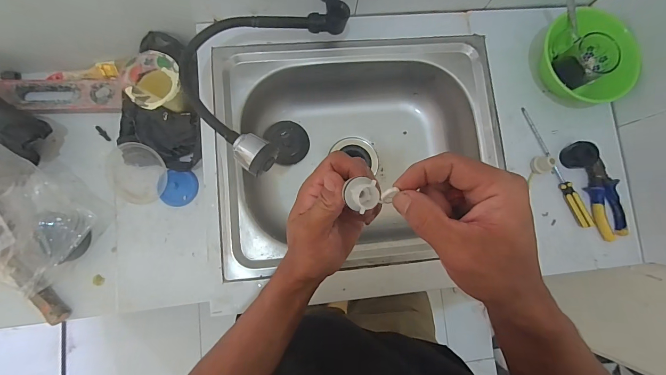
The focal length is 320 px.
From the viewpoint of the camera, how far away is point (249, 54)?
0.565 meters

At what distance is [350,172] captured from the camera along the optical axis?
0.893 ft

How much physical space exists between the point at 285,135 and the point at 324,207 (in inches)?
16.69

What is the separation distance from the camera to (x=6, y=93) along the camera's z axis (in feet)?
2.068

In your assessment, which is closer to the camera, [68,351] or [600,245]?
[600,245]

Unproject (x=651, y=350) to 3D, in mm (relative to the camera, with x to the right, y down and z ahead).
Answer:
(592, 302, 598)

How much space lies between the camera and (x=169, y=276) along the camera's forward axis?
0.638m

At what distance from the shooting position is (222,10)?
1.804 feet

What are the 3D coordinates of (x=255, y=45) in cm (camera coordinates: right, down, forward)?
(-13.8, -25.4, 57.4)

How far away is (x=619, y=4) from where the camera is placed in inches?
22.68

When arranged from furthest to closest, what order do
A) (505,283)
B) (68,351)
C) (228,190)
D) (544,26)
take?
1. (68,351)
2. (544,26)
3. (228,190)
4. (505,283)

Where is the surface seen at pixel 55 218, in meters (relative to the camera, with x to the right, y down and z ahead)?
(-0.477, 0.053, 0.553)

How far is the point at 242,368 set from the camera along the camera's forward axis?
315mm

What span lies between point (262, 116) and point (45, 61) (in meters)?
0.444

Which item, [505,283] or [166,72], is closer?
[505,283]

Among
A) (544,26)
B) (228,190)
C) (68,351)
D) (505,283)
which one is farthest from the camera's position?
(68,351)

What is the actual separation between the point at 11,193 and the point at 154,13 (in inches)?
17.05

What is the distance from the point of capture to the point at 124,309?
618mm

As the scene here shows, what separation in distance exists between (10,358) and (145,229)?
1.155 m

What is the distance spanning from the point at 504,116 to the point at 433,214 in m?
0.476

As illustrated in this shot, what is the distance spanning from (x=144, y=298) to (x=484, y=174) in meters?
0.662

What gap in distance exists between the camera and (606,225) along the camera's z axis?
55.8 cm

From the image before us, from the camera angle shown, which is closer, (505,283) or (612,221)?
(505,283)
